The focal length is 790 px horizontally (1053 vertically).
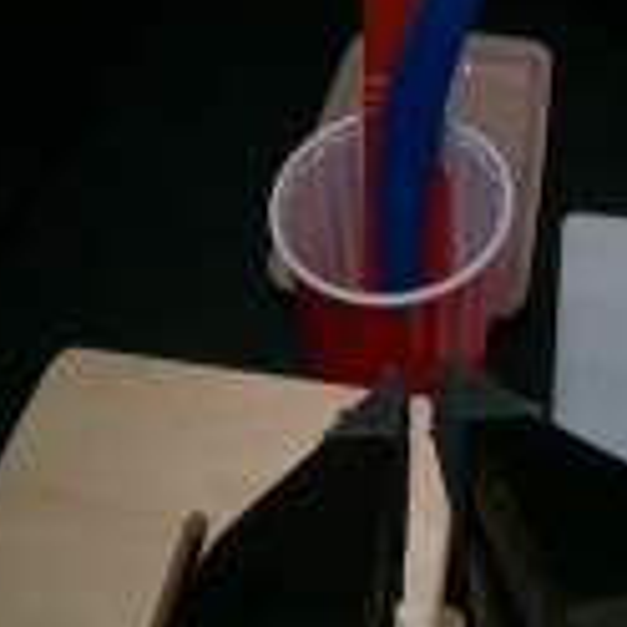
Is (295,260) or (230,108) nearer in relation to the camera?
(295,260)

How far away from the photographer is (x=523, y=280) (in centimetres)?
41.9

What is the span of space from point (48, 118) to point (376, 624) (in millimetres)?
544

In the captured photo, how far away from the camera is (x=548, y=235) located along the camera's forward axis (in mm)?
444

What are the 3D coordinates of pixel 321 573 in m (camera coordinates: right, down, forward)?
(0.001, 0.020, 0.082)

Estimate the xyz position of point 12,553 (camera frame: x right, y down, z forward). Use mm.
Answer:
(-94, 56, 263)

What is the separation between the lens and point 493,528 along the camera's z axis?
104mm

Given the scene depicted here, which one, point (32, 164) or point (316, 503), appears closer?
point (316, 503)

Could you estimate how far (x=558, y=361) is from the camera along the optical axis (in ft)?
1.241

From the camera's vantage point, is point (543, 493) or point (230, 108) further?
point (230, 108)

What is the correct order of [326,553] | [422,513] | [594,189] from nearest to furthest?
[326,553], [422,513], [594,189]

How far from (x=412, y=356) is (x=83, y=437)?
12.1 centimetres

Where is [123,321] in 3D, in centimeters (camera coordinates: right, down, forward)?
(-10.5, 0.3, 45.7)

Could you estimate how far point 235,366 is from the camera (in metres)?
0.422

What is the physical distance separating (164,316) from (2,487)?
18.2cm

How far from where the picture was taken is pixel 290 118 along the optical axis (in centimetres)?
54.4

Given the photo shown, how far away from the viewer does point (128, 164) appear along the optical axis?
0.545 metres

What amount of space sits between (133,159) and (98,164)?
2.5cm

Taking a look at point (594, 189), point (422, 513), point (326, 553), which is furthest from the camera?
point (594, 189)

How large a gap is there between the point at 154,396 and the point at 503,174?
5.96 inches

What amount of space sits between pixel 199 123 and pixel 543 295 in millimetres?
264

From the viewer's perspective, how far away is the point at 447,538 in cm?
23.6

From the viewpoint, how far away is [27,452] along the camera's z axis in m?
0.286
